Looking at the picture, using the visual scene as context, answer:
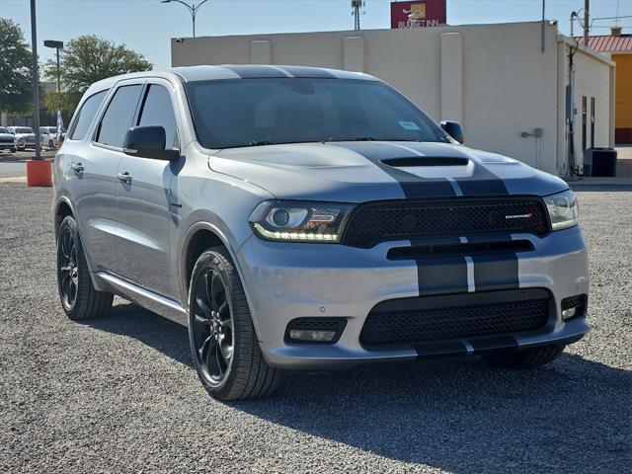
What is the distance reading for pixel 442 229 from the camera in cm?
489

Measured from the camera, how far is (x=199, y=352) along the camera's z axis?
216 inches

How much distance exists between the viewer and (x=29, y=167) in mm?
28203

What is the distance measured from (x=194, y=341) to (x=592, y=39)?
74.6 m

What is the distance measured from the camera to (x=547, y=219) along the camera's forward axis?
5.14 m

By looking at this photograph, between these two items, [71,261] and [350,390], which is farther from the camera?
[71,261]

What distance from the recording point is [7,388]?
5.64 m

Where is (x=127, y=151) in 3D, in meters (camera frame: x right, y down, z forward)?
(-1.12, -0.51, 6.09)

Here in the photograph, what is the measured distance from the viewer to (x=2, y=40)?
71.6 m

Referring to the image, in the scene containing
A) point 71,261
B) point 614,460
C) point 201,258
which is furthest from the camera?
point 71,261

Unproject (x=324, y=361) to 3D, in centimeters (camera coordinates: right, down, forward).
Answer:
(4, 58, 479)

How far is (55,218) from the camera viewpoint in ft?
26.7

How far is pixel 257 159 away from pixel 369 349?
1.21 m

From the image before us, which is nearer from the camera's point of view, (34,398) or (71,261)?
(34,398)

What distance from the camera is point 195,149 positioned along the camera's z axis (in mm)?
5801

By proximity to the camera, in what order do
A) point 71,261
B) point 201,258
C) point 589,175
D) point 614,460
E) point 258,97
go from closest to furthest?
point 614,460
point 201,258
point 258,97
point 71,261
point 589,175

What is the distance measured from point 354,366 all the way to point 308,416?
367 mm

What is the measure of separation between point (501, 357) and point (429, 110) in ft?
90.0

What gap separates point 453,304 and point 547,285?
1.80 feet

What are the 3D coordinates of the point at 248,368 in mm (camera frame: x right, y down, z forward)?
(-332, 646, 5016)

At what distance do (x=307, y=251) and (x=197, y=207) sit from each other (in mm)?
916

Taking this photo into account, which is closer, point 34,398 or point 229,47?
point 34,398

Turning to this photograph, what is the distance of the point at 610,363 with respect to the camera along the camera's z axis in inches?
233
